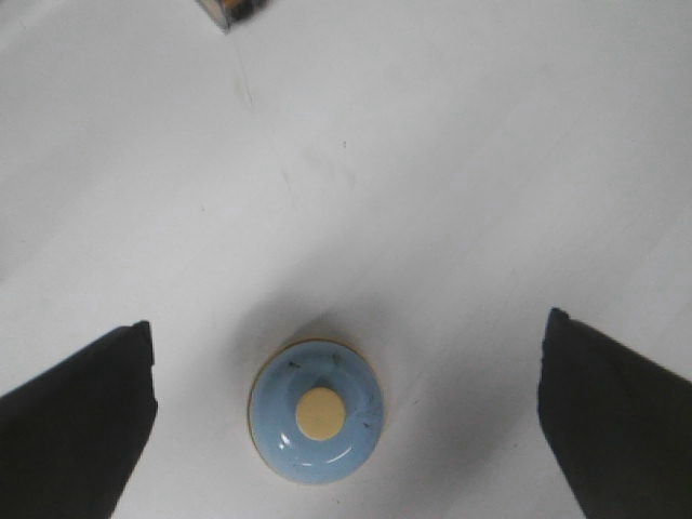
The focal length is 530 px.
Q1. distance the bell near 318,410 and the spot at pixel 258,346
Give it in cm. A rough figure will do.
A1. 5 centimetres.

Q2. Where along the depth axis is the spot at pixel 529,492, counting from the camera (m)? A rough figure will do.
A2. 0.25 metres.

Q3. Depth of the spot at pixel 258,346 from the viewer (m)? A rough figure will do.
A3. 0.26 metres.

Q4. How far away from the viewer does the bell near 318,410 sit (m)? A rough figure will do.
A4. 0.22 metres.

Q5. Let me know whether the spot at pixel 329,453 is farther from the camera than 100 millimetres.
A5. Yes.

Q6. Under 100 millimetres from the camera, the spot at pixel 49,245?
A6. No.

